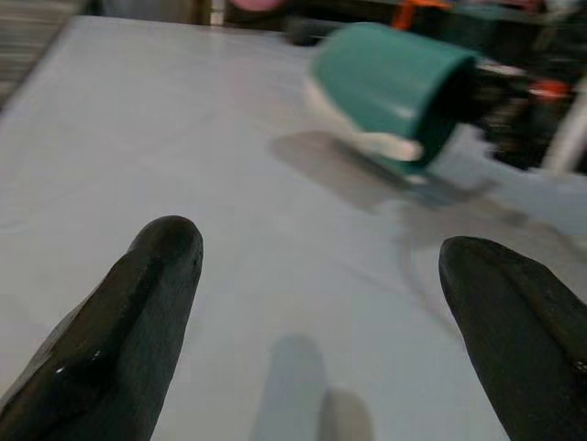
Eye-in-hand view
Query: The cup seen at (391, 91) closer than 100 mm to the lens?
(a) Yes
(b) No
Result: b
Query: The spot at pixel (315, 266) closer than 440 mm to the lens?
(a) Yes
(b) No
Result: a
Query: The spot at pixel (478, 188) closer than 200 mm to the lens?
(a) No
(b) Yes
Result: a
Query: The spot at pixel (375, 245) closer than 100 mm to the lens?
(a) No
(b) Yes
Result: a
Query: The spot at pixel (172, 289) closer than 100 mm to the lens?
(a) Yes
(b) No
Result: a
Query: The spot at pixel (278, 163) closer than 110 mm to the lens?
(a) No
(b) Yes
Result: a
